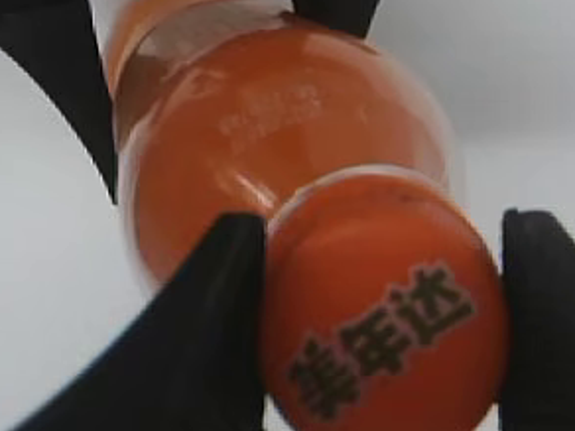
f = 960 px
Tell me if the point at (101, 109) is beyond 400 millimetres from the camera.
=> no
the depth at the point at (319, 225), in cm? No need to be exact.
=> 11 centimetres
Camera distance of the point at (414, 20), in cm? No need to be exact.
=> 35 centimetres
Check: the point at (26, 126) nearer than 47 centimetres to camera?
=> yes
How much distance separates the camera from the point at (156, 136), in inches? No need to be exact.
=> 6 inches
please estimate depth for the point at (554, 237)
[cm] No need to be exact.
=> 11 centimetres
